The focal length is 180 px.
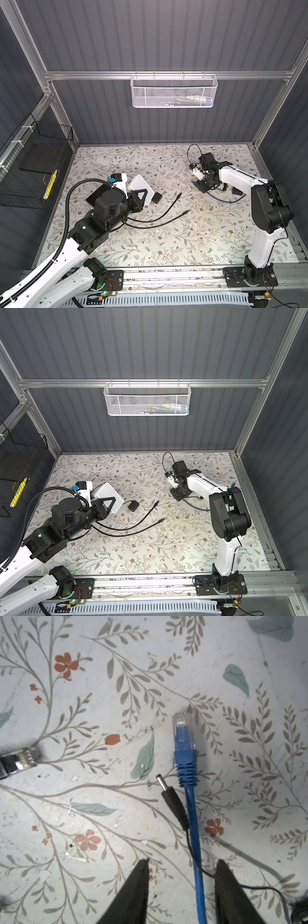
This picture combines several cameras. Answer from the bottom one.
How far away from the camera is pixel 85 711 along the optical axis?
0.12 meters

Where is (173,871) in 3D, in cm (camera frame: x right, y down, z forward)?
(1.6, 7.2, 13.8)

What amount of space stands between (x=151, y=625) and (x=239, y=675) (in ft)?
0.20

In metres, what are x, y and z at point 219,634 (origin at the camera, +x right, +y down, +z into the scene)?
(0.041, -0.080, 0.107)

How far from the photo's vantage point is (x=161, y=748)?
12.2 cm

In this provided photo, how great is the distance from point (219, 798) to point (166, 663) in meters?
0.09

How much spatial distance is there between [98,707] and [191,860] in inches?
4.71

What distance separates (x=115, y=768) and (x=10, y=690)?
73mm

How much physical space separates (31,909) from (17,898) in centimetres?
1.2

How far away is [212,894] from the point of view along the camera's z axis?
5.51 inches

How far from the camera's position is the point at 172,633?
0.358 feet

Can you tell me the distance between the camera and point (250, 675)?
0.11 m

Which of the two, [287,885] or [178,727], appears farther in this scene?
[287,885]

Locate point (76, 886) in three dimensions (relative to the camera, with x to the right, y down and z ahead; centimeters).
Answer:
(-5.4, 7.9, 14.3)

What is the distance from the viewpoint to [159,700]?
11.7 cm

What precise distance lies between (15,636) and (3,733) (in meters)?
0.05

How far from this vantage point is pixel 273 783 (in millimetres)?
122

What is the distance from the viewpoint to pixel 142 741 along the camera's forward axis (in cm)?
12.2

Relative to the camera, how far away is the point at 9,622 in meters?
0.11

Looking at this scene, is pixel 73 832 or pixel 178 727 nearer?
pixel 178 727
